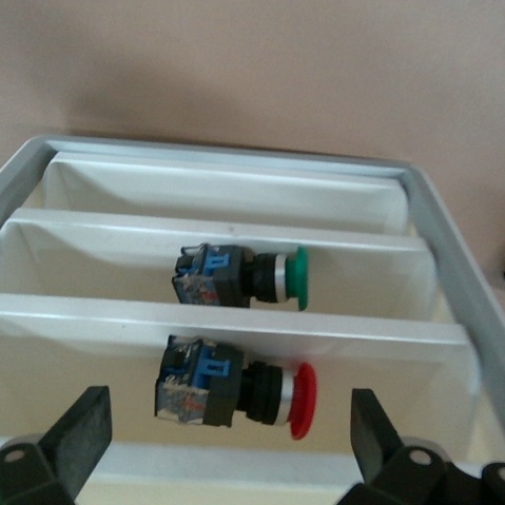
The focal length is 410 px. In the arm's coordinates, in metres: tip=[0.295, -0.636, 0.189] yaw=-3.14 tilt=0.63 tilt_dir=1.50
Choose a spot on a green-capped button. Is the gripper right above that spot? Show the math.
Green-capped button: at (238, 277)
Where the gripper would land: (238, 329)
Gap right in the image ≈ -0.003 m
Gap up in the image ≈ -0.008 m (measured in the arm's xy plane; from this camera angle, the point appears above the landing spot)
Image right, in the arm's axes = (cos(yaw), sin(yaw)) = (cos(-3.14), sin(-3.14)) = (-1.000, -0.002)
Image up, in the arm's axes = (-sin(yaw), cos(yaw)) = (0.002, -1.000)
Move = gap right · image right + gap up · image up = -0.003 · (-1.000, -0.002) + (-0.008) · (0.002, -1.000) = (0.003, 0.008) m
Target = tip + move = (0.295, -0.636) + (0.003, 0.008) = (0.298, -0.628) m
Length of the move = √(0.003² + 0.008²) = 0.009 m
Lined up (within 0.02 m)? 0.009 < 0.02, so yes
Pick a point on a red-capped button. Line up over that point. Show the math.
Red-capped button: at (231, 382)
Where the gripper would land: (238, 329)
Gap right in the image ≈ -0.003 m
Gap up in the image ≈ -0.019 m
Image right, in the arm's axes = (cos(yaw), sin(yaw)) = (cos(-3.14), sin(-3.14)) = (-1.000, -0.002)
Image up, in the arm's axes = (-sin(yaw), cos(yaw)) = (0.002, -1.000)
Move = gap right · image right + gap up · image up = -0.003 · (-1.000, -0.002) + (-0.019) · (0.002, -1.000) = (0.003, 0.019) m
Target = tip + move = (0.295, -0.636) + (0.003, 0.019) = (0.298, -0.617) m
Length of the move = √(0.003² + 0.019²) = 0.019 m
Lined up already (within 0.02 m)? 0.019 < 0.02, so yes
